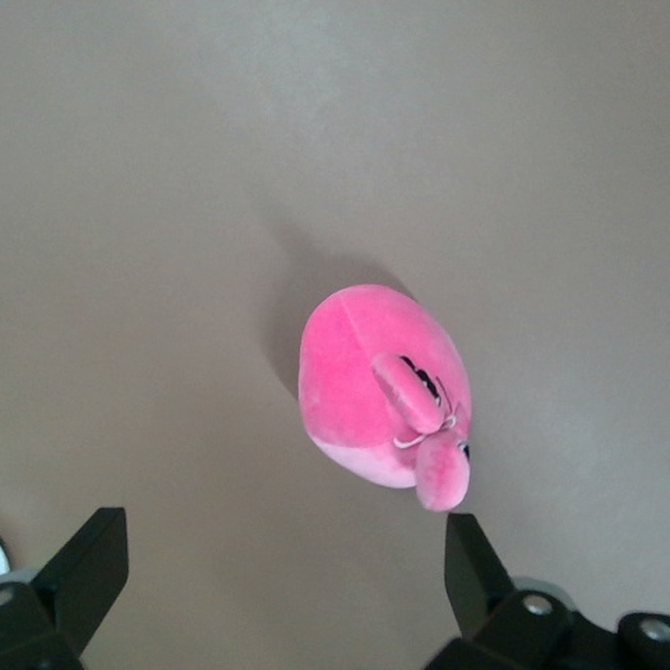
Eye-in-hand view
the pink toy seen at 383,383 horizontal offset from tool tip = 0.052 m right
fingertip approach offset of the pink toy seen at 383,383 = 0.206 m
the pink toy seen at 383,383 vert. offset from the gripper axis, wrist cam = 0.016 m up
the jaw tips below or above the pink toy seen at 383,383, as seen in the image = below
